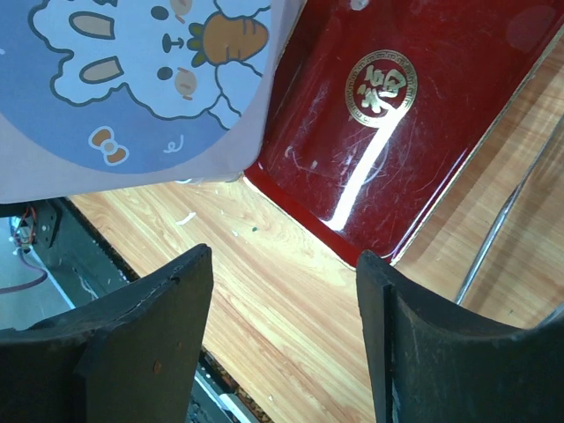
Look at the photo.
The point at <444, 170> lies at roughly 10.0 in from the camera.
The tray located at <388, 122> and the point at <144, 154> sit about 6.7 in from each other.
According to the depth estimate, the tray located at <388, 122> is 10.8 in from the camera.
